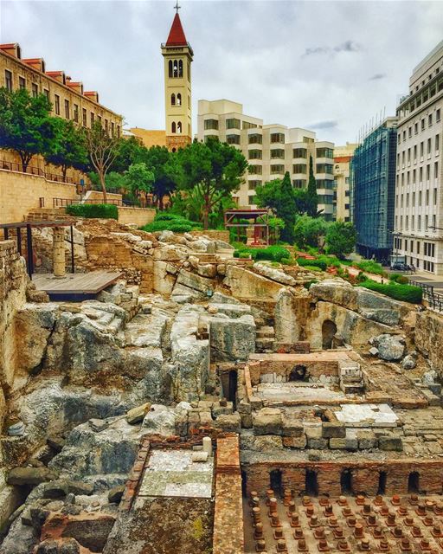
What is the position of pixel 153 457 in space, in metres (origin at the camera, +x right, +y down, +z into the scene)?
(-1.62, 4.29, 12.40)

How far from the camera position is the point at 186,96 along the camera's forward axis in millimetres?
73500

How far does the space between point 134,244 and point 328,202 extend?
163ft

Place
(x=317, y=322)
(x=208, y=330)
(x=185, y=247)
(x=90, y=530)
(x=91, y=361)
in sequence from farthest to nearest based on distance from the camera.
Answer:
(x=185, y=247) > (x=317, y=322) > (x=208, y=330) > (x=91, y=361) > (x=90, y=530)

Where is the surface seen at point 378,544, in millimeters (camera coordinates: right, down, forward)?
(3314, 5651, 10992)

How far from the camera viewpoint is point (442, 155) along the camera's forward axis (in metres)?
41.9

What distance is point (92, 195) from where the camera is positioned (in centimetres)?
3962

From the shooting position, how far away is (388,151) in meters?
54.9

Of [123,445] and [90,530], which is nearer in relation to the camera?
[90,530]

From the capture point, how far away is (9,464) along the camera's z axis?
15.7m

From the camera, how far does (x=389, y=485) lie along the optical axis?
1323cm

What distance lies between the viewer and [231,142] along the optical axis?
72.2 metres

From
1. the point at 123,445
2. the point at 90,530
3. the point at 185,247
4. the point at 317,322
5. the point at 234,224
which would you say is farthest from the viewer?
the point at 234,224

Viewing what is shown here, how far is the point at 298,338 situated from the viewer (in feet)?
92.2

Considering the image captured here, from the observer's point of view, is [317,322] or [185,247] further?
[185,247]

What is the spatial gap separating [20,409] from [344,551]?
11.2 metres

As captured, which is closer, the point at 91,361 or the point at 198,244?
the point at 91,361

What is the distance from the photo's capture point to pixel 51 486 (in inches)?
542

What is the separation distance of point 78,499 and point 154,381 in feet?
20.2

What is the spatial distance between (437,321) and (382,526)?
1341cm

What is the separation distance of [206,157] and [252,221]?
8844 mm

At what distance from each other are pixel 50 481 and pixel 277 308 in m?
16.3

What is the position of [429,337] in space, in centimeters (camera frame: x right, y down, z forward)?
(948, 274, 2372)
